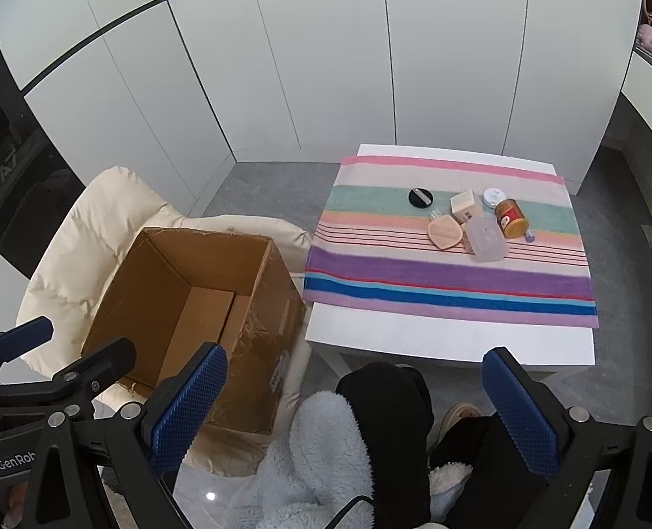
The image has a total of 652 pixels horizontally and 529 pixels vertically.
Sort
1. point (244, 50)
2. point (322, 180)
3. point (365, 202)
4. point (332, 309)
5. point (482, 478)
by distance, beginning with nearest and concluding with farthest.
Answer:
1. point (482, 478)
2. point (332, 309)
3. point (365, 202)
4. point (244, 50)
5. point (322, 180)

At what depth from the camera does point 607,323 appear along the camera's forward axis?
756 mm

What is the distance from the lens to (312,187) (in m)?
1.38

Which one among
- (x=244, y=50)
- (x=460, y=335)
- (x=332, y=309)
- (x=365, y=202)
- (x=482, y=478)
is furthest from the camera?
(x=244, y=50)

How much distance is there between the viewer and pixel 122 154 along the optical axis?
914mm

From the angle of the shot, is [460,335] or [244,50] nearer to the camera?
[460,335]

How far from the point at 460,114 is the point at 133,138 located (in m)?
1.27

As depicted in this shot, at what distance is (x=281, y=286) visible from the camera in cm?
47.4

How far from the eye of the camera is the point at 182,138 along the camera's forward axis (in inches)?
47.32

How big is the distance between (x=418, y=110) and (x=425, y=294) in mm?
863

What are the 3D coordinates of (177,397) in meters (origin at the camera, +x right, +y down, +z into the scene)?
(-0.046, 0.041, 0.080)

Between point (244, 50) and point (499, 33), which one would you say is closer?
point (499, 33)

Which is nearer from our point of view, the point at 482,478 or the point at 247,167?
the point at 482,478

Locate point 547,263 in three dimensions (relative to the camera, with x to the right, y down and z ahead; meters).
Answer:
(0.441, -0.001, 0.496)

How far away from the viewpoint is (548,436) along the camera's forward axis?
0.06 metres

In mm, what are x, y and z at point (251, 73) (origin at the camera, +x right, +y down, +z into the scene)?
(-337, -813, 1101)

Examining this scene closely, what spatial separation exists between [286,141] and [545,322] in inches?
52.44

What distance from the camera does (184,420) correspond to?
0.260ft

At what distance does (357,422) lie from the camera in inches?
13.24

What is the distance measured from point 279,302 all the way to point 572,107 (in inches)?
47.60

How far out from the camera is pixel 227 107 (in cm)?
129.7

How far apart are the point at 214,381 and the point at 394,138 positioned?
129.7cm

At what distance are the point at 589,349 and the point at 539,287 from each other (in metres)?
0.16
